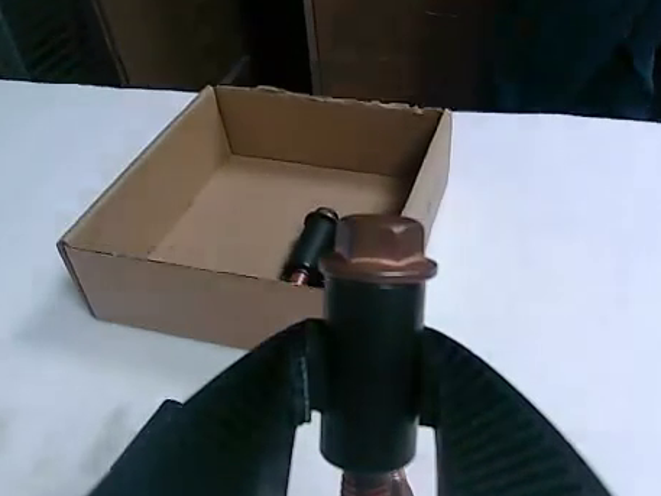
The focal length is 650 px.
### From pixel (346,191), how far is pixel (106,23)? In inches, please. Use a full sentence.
Pixel (346,191) and pixel (106,23) sit about 38.2 in from each other.

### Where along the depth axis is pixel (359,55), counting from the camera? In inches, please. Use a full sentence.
The distance between the lens and pixel (359,55) is 48.2 in.

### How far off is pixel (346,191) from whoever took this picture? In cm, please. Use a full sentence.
The estimated depth of pixel (346,191) from the camera is 39.9 cm.

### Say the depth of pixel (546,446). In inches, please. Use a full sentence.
The depth of pixel (546,446) is 3.7 in.

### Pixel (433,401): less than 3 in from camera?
no

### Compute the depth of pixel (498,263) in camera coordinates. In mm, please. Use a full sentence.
Pixel (498,263) is at a depth of 343 mm.

